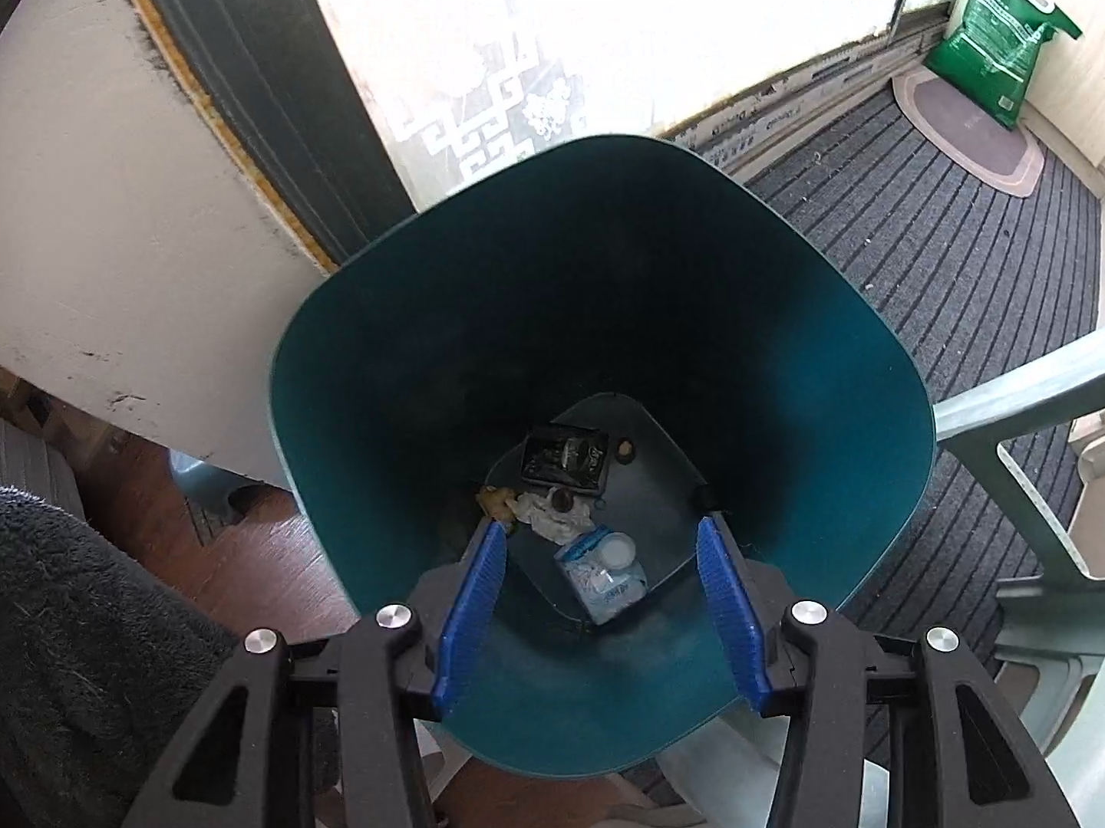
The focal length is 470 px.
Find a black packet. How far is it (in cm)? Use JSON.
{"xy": [564, 455], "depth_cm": 40.1}
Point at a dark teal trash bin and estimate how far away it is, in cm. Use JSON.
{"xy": [449, 344], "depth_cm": 26.0}
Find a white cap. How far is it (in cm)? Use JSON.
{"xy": [617, 549], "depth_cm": 37.9}
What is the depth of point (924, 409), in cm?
15.0
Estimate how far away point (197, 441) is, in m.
0.189
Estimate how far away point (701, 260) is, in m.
0.235
